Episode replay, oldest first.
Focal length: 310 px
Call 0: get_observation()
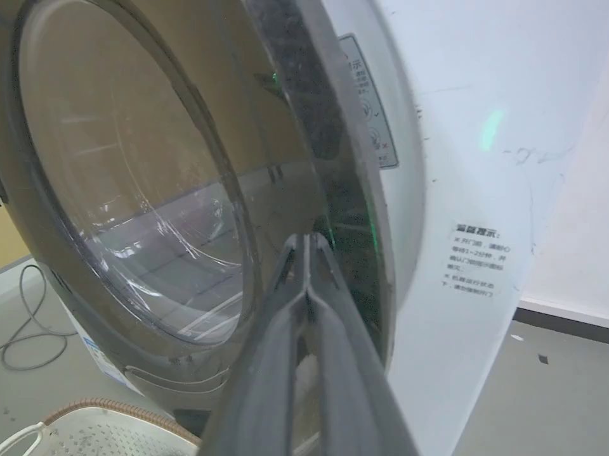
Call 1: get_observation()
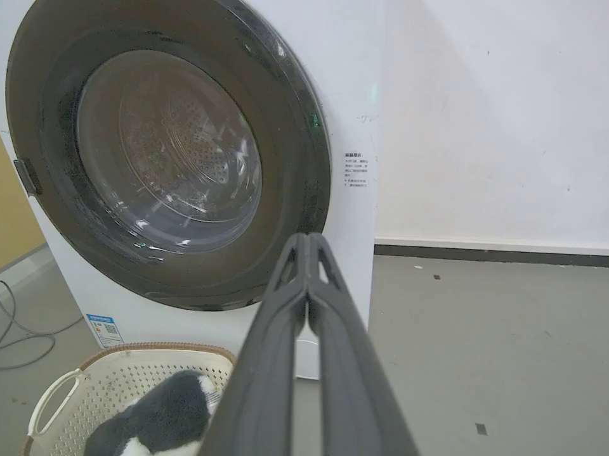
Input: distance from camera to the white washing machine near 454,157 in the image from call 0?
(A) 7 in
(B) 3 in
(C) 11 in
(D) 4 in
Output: (A)
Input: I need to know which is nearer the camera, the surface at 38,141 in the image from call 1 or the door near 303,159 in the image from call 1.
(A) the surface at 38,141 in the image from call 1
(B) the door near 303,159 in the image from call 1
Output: (B)
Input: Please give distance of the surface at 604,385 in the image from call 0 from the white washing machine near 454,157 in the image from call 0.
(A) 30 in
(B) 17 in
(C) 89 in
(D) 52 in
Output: (A)
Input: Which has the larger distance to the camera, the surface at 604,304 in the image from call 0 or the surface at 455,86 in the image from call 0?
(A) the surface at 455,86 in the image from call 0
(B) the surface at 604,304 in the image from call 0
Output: (B)
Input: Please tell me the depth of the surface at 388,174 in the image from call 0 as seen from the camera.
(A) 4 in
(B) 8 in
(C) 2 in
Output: (B)
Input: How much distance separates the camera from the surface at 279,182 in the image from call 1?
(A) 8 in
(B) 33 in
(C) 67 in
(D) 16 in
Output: (D)
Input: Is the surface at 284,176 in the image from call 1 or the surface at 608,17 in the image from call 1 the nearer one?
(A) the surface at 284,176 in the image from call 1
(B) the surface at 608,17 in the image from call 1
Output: (A)
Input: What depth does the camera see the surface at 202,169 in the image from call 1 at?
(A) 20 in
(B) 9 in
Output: (A)
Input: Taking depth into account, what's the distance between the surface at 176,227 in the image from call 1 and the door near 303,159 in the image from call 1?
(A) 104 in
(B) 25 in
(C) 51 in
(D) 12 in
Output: (D)
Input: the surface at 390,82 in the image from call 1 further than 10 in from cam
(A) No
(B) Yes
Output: (B)
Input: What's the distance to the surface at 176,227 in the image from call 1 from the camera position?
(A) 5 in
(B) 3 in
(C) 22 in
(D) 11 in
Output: (C)
